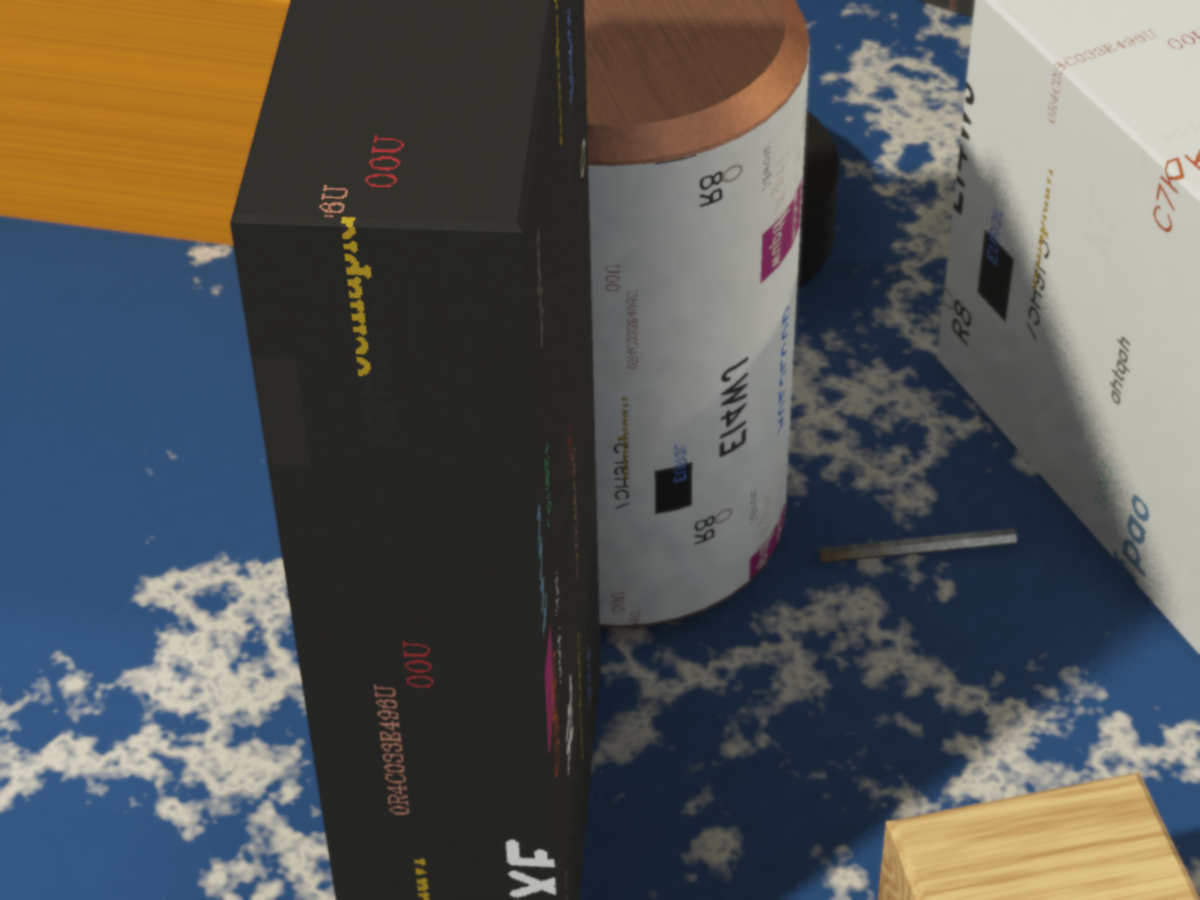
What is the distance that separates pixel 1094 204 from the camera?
18.18 inches

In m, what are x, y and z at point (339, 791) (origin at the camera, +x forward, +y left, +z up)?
(0.372, 0.038, -0.050)

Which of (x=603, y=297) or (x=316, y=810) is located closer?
(x=603, y=297)

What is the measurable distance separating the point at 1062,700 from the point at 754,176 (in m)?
0.125

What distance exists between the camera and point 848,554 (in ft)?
1.639

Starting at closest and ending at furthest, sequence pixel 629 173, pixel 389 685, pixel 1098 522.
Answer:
pixel 389 685 → pixel 629 173 → pixel 1098 522

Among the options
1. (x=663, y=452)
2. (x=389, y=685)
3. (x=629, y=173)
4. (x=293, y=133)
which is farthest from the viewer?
(x=663, y=452)

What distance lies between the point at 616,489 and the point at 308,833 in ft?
0.274

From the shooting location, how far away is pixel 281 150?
0.995 ft

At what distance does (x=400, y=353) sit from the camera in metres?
0.308

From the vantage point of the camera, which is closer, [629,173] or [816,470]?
[629,173]

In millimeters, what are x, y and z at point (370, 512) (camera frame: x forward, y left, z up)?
(329, 30, -8)

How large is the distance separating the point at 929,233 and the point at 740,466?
0.421 feet

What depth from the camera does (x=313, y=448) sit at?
0.321 meters

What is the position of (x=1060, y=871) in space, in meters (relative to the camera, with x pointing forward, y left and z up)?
(0.396, -0.072, -0.066)

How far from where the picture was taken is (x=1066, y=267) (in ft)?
1.570

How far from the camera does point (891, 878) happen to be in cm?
40.8

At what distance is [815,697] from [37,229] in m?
0.221

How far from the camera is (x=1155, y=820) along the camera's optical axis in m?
0.402

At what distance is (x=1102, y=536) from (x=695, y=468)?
94mm

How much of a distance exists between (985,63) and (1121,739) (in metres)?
0.130

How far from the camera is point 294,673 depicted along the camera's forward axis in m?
0.483
